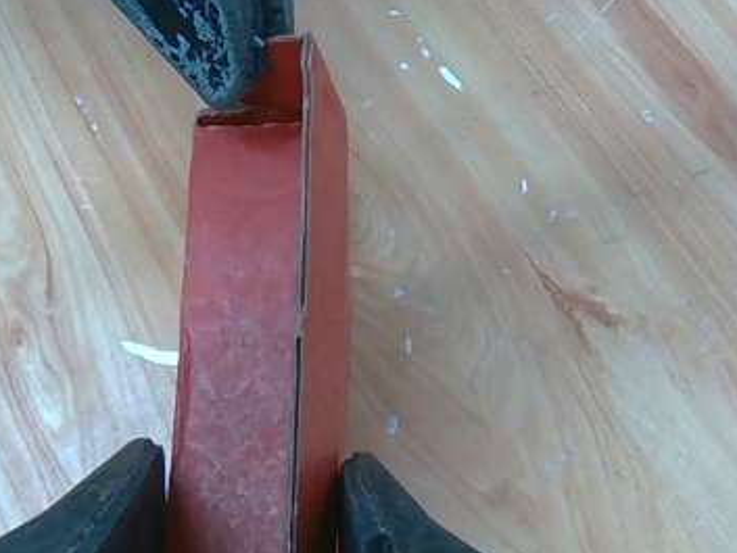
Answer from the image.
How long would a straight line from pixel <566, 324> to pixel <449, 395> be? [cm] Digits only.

4

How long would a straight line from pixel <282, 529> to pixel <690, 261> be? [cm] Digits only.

15

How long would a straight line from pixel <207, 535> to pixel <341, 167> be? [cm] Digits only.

7

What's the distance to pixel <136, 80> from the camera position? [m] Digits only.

0.25

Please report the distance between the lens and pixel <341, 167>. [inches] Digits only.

7

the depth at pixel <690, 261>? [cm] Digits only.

24

